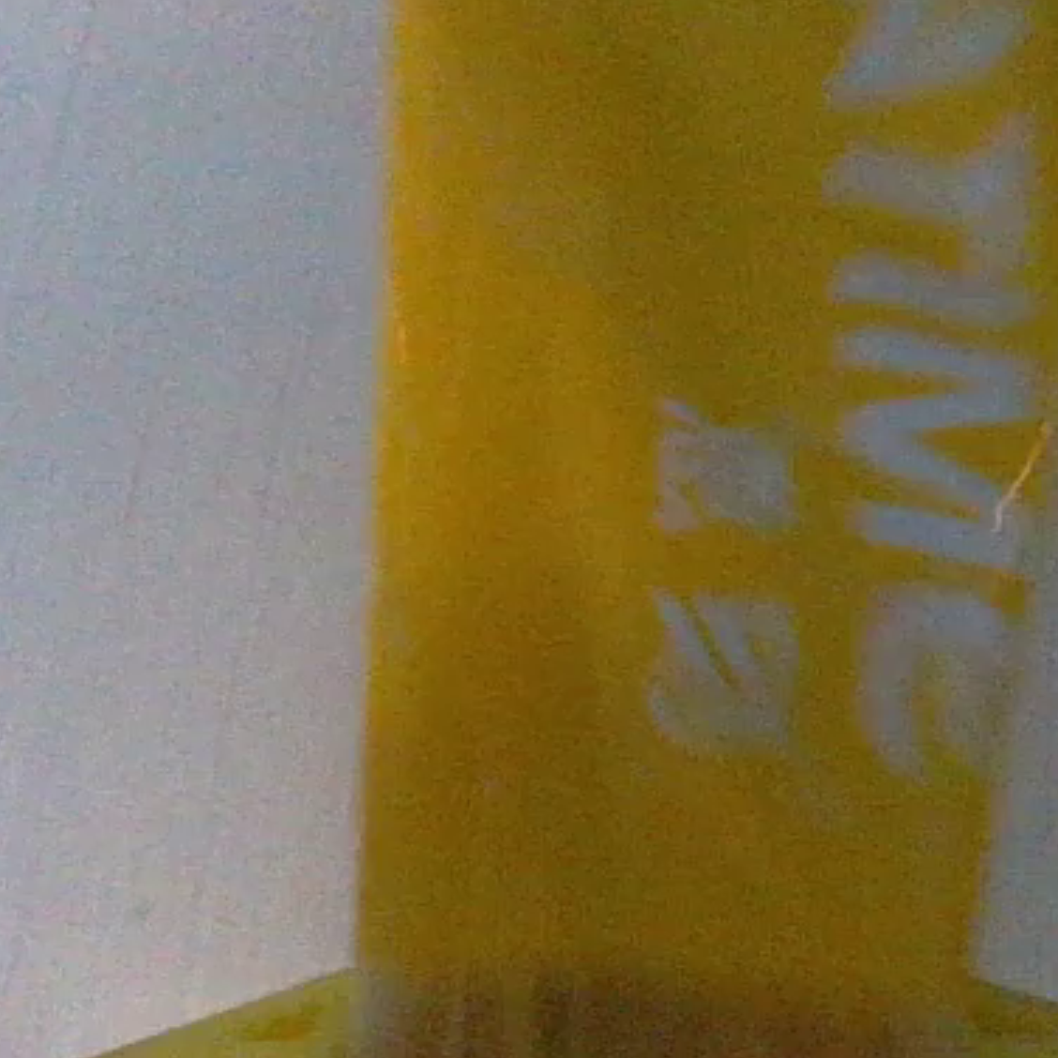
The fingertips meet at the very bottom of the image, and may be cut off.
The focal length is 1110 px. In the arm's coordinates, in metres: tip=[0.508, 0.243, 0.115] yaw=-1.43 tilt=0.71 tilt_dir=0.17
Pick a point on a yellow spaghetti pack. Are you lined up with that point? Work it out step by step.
Yellow spaghetti pack: at (690, 468)
Spot straight below the gripper: (640, 1022)
Error right in the image ≈ 0.007 m
Error up in the image ≈ 0.062 m
Image right, in the arm's axes = (cos(yaw), sin(yaw)) = (cos(-1.43), sin(-1.43)) = (0.140, -0.990)
Image up, in the arm's axes = (-sin(yaw), cos(yaw)) = (0.990, 0.140)
Move = error right × image right + error up × image up = 0.007 × (0.140, -0.990) + 0.062 × (0.990, 0.140) = (0.062, 0.002) m
New position = tip + move = (0.508, 0.243) + (0.062, 0.002) = (0.570, 0.245) m
Length of the move = √(0.062² + 0.002²) = 0.062 m
Lined up (within 0.02 m)? 0.062 ≥ 0.02, so no
